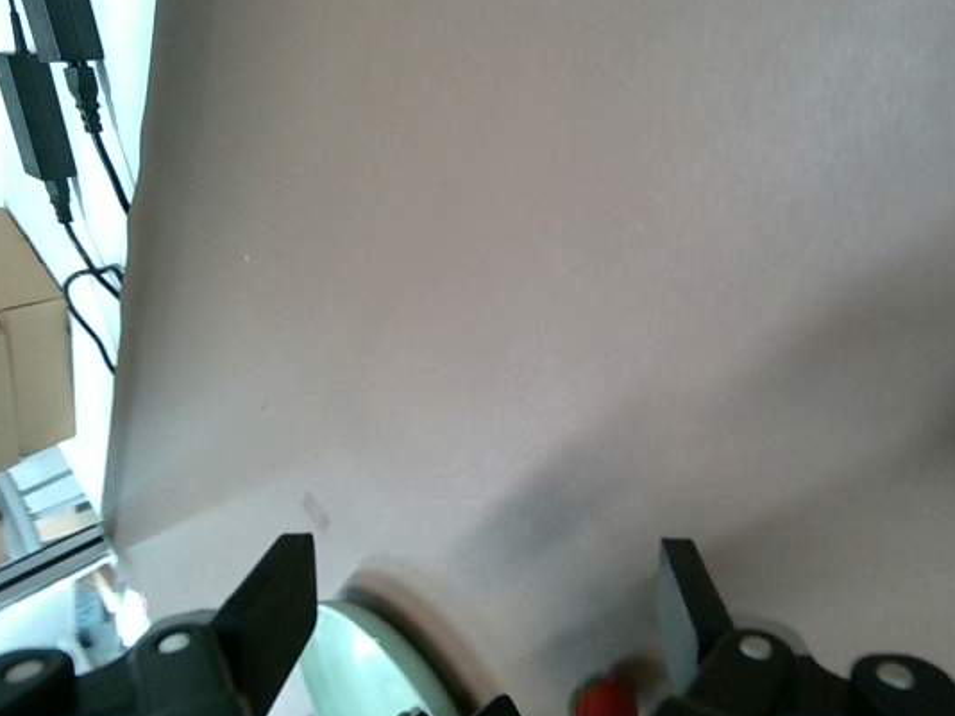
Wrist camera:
- Relative move from jaws to the pale mint-green plate at <363, 677>? Answer in a sentence.
- Seen from the gripper's frame, the fingertips reach the pale mint-green plate at <363, 677> by moving 4.1 inches to the left, 8.7 inches down and 10.9 inches forward.
- In the gripper's own coordinates, how far up or down is the red strawberry at <601, 707> from its approach axis? Answer in a sentence.
- In the gripper's frame, the red strawberry at <601, 707> sits relative to its pointing line, up or down, at 5.4 inches down.
- To get my fingers lined up with the red strawberry at <601, 707>, which way and how far do I move sideways? Answer in a sentence.
- Centering the tool tip on the red strawberry at <601, 707> calls for a sideways translation of 1.6 inches to the right.
- How far must I push the gripper forward so the fingertips line up with the red strawberry at <601, 707>? Answer in a sentence.
- The along-axis distance from the fingertips to the red strawberry at <601, 707> works out to 5.2 inches.
